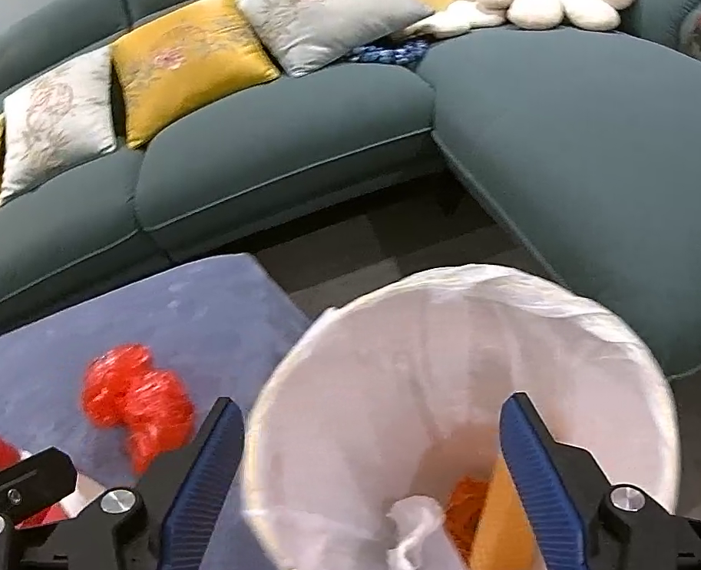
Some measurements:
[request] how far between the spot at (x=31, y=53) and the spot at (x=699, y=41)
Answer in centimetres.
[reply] 250.8 centimetres.
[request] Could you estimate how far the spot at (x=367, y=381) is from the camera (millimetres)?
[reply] 365 millimetres.
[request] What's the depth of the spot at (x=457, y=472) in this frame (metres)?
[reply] 0.448 metres.
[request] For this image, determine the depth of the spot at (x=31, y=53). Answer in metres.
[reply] 1.214 metres.
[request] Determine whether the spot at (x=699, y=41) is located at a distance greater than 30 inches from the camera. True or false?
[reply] True.
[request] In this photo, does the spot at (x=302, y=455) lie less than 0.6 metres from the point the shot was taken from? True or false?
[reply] True.
